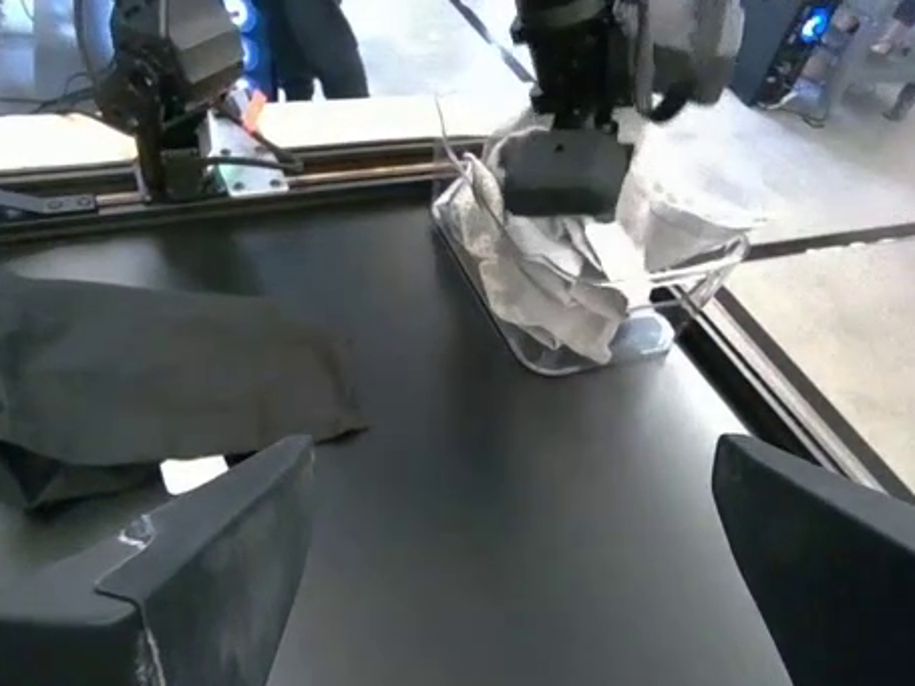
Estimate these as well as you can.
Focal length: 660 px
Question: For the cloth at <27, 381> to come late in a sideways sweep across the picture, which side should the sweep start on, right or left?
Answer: right

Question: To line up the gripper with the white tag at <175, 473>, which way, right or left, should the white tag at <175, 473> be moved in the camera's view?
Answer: right

